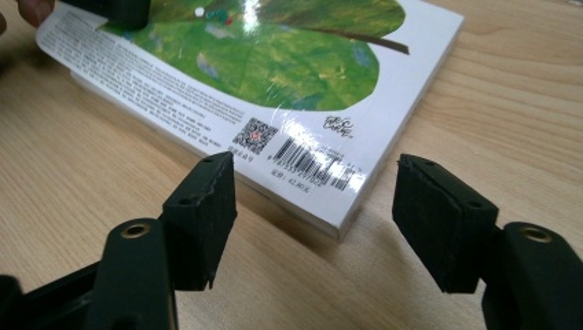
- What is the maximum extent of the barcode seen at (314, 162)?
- Approximately 3.0 centimetres.
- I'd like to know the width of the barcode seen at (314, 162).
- It measures about 1.4 centimetres.
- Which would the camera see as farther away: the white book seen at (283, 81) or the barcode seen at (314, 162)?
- The white book is the more distant one.
